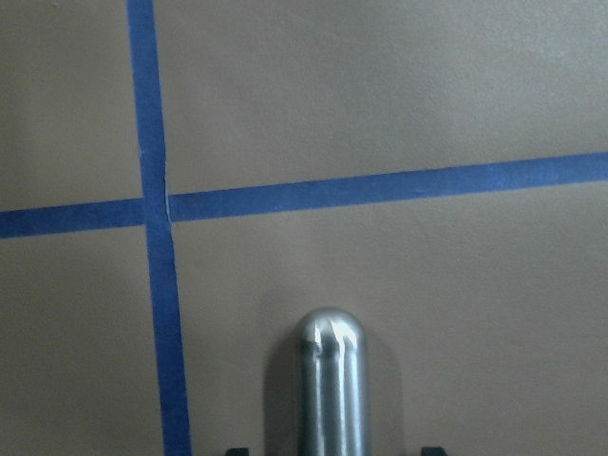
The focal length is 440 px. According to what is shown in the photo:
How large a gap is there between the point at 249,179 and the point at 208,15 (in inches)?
2.41

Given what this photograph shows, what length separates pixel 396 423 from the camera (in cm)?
15.3

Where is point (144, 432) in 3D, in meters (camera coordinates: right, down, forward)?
(-0.057, 0.072, 0.157)

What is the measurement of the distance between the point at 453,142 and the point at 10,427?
0.189m

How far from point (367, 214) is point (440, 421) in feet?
0.248

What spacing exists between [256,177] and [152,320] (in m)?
0.063

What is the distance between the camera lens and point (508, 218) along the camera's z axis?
15.3 cm

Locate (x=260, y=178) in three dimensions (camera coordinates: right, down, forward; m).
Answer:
(-0.016, -0.019, 0.157)

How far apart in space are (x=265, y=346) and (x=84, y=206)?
0.083 metres

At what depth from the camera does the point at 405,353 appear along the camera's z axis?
15.3cm

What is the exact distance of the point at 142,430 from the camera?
0.157 meters

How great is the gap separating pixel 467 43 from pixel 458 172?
46mm

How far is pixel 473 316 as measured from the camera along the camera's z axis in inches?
6.00

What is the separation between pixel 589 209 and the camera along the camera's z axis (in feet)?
0.496

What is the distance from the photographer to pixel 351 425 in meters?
0.140

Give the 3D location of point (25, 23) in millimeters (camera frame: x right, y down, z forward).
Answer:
(-104, -77, 163)

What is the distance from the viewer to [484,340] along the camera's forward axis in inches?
5.98

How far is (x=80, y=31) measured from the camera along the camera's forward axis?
0.530 feet
